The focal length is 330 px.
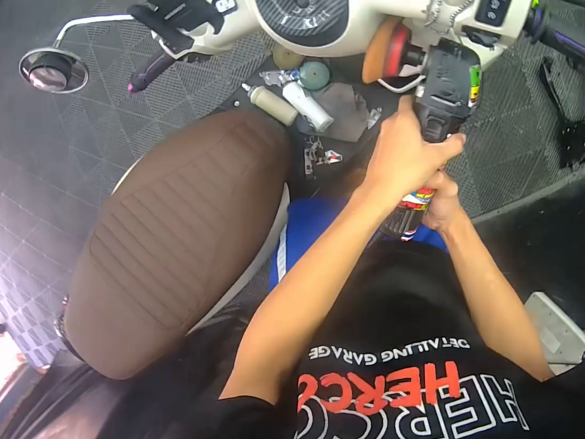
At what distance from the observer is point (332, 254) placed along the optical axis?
34.4cm

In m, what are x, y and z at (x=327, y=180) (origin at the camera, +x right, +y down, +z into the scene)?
(0.108, -0.123, 1.032)

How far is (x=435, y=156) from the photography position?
1.121 ft

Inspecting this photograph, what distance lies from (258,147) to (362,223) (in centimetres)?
36.3

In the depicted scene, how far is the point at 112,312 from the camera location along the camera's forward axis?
25.32 inches

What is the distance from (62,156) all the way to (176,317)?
147.5 centimetres

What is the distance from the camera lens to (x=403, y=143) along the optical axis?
1.126ft

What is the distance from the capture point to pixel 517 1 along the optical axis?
170 mm

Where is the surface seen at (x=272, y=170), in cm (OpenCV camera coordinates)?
(-4.2, -10.0, 67.8)

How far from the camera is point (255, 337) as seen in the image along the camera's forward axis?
1.114 feet

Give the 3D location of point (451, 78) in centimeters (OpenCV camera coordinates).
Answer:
(16.6, -15.6, 30.3)

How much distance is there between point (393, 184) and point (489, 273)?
0.647 feet

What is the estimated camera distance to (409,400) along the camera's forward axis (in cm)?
23.4

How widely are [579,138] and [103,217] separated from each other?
1.770 m

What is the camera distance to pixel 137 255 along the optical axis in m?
0.648

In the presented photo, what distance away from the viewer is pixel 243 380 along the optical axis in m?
0.309

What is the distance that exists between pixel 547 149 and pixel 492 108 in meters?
0.326

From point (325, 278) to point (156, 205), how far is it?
1.468 ft
